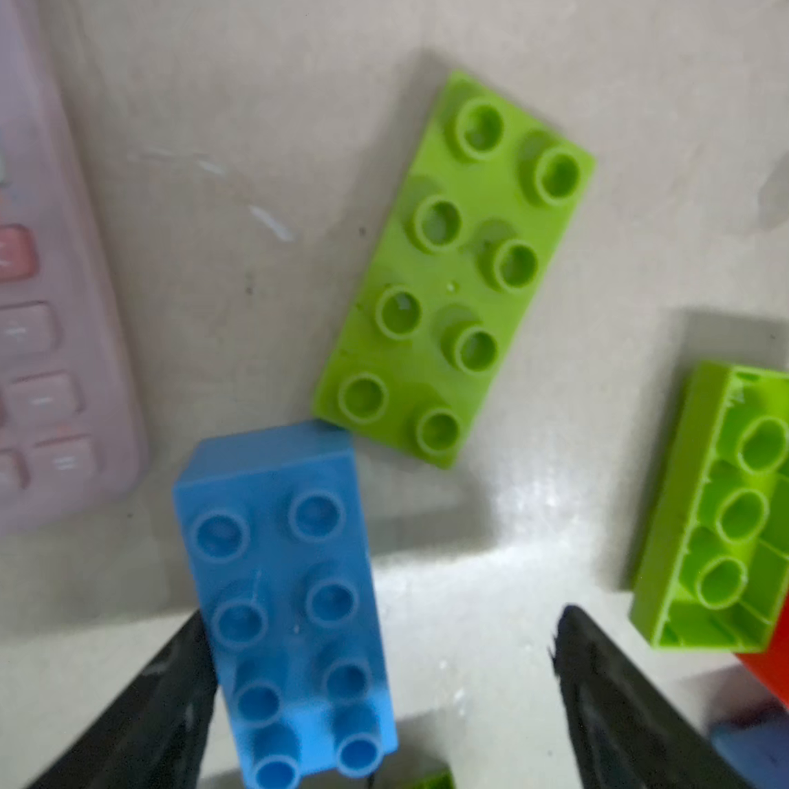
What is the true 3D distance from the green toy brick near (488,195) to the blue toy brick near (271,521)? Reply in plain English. About 67 mm, straight-line.
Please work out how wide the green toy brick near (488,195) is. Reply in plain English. That'd be about 31 mm.
